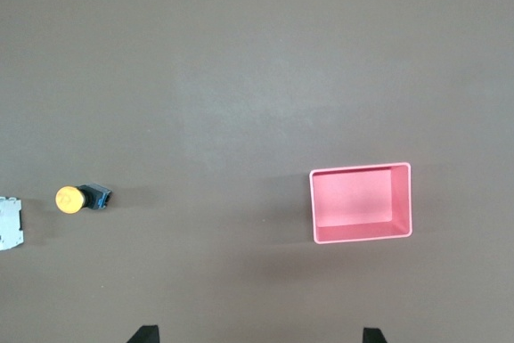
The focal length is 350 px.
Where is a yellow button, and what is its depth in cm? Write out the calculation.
Location: (69, 200)
Endpoints: (59, 189), (79, 210)
Span in the image = √((79 − 59)² + (210 − 189)²) = 29 px
Physical span ≈ 4.0 cm
Depth = focal length × physical span ÷ span in the image = 350 × 4.0 ÷ 29 = 48.3 cm
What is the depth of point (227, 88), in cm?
53.8
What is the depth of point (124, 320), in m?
0.605
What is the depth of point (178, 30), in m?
0.523
